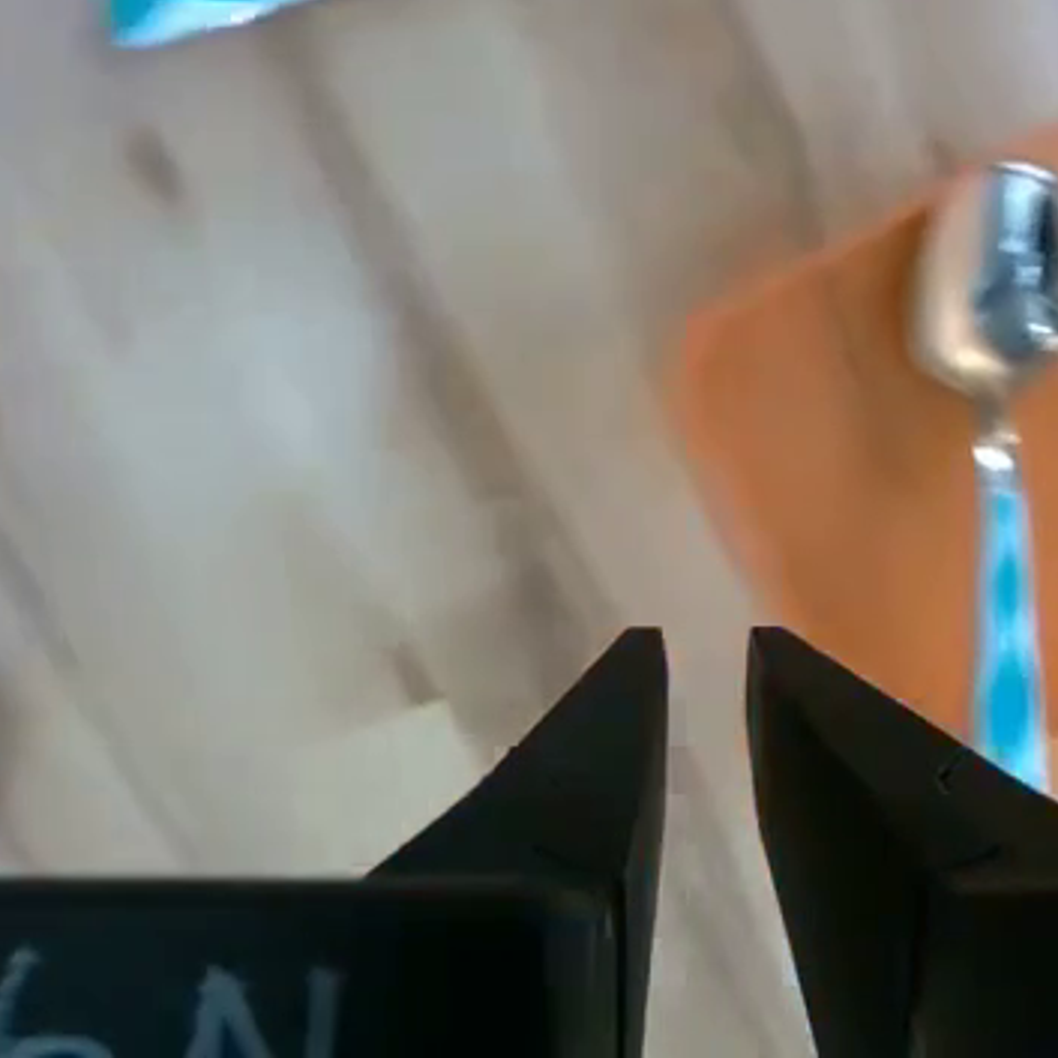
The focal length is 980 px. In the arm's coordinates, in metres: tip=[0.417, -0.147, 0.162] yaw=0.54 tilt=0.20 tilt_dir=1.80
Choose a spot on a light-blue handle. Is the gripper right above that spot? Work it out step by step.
Light-blue handle: at (996, 493)
Spot straight below the gripper: (636, 479)
Error right in the image ≈ 0.090 m
Error up in the image ≈ 0.000 m
Image right, in the arm's axes = (cos(yaw), sin(yaw)) = (cos(0.54), sin(0.54)) = (0.858, 0.514)
Image up, in the arm's axes = (-sin(yaw), cos(yaw)) = (-0.514, 0.858)
Move = error right × image right + error up × image up = 0.090 × (0.858, 0.514) + 0.000 × (-0.514, 0.858) = (0.077, 0.046) m
Goal = tip + move = (0.417, -0.147) + (0.077, 0.046) = (0.494, -0.101) m
Length of the move = √(0.077² + 0.046²) = 0.090 m
Lined up (within 0.02 m)? 0.090 ≥ 0.02, so no
